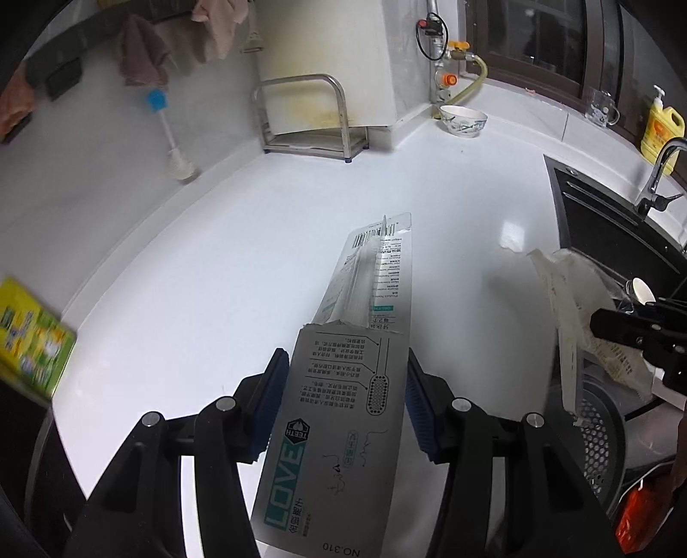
(1) Work out how far the counter located at <241, 241> is from the camera's viewpoint.
A. 155mm B. 333mm
Solution: B
(2) Compute the norm of the vector from the toothbrush packet located at <344, 408> to point <363, 154>.
A. 960mm B. 472mm C. 1952mm D. 232mm
Solution: B
(3) Is point <353, 116> more in the foreground than the toothbrush packet located at <344, 408>?
A. No B. Yes
Solution: A
